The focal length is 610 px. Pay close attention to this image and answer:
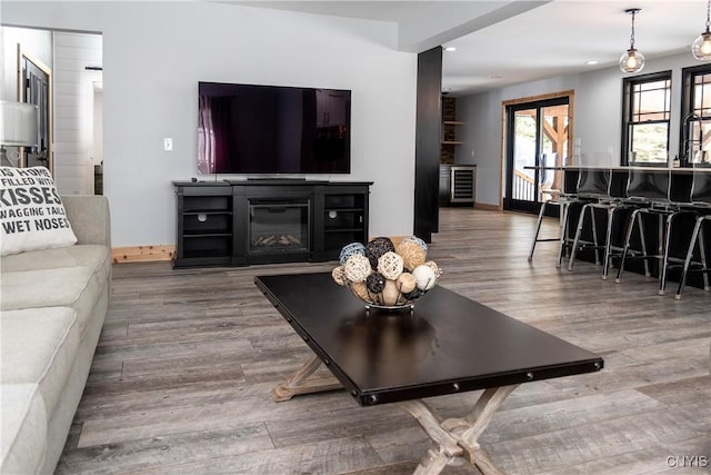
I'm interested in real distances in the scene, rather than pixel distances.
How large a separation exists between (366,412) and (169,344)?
4.37 ft

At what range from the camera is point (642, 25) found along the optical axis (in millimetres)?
6715

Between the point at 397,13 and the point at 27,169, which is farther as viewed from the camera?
the point at 397,13

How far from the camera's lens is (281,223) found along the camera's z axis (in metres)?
5.81

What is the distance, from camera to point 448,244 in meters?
7.24

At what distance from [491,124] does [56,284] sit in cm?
1107

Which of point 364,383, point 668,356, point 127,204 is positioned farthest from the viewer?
point 127,204

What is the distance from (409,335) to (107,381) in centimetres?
153

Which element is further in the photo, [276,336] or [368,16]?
[368,16]

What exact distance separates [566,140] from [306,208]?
6.58 m

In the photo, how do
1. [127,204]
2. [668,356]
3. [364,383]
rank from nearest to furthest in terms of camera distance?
[364,383] < [668,356] < [127,204]

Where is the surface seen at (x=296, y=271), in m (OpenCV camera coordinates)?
(-0.53, 0.31, 5.41)

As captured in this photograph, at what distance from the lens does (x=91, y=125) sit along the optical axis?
884 cm

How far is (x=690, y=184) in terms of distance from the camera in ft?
16.6

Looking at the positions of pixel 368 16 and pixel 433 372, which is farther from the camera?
pixel 368 16

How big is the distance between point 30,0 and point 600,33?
6.00 meters

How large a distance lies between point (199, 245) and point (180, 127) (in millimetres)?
1125

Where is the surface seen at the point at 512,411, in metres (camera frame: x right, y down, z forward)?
(0.62, 0.69, 2.42)

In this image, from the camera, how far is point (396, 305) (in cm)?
210

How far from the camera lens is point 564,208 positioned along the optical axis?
243 inches

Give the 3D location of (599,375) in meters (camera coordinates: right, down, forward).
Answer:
(1.13, 0.64, 2.84)

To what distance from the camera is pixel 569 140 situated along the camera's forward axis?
1041cm

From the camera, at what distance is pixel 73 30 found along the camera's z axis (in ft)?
17.7
